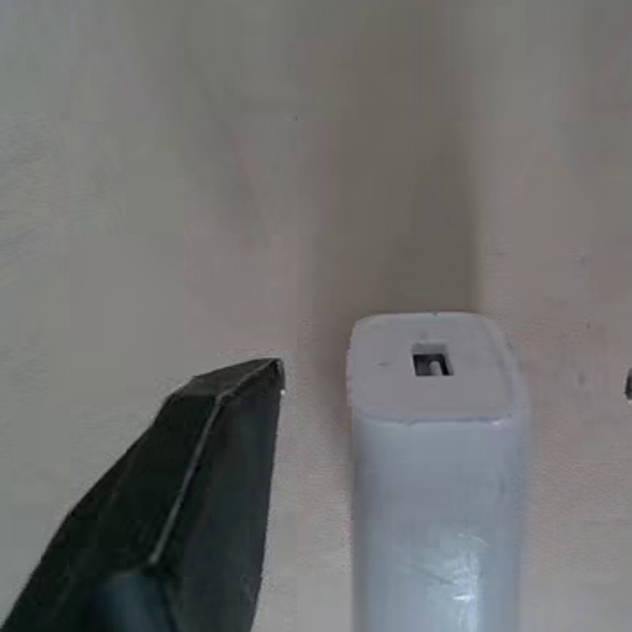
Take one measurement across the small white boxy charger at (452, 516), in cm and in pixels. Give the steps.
Real size ~ 2.2 cm
Endpoints: (355, 519), (522, 514)
Size in pixels = sqrt((522 - 355)**2 + (519 - 514)**2) = 167 px
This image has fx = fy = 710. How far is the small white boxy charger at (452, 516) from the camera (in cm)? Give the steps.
Depth = focal length * real size / size in pixels = 710 * 2.2 / 167 = 9.4 cm
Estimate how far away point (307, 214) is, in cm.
11.5
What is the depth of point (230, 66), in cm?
10.7
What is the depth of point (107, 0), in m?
0.103
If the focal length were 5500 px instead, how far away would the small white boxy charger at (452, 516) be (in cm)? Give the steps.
Depth = focal length * real size / size in pixels = 5500 * 2.2 / 167 = 72.5 cm
